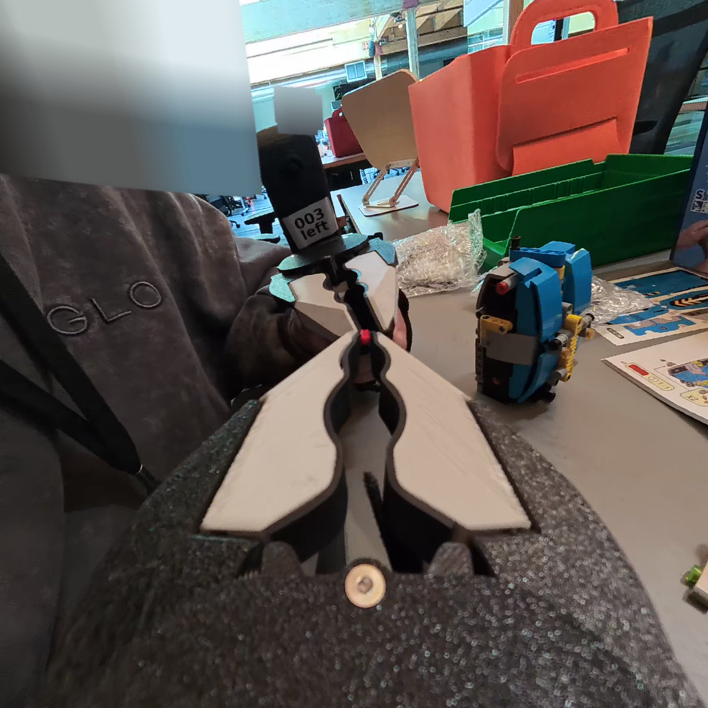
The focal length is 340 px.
<question>Depth of the surface at (22, 244) from the viewer? Answer in inches.</question>
<answer>8.7 in.</answer>
<question>Depth of the surface at (19, 274) from the viewer? Answer in inches.</question>
<answer>8.3 in.</answer>
<question>Depth of the surface at (79, 557) from the viewer? Answer in inches.</question>
<answer>7.5 in.</answer>
<question>Depth of the surface at (221, 525) from the viewer? Answer in inches.</question>
<answer>2.5 in.</answer>
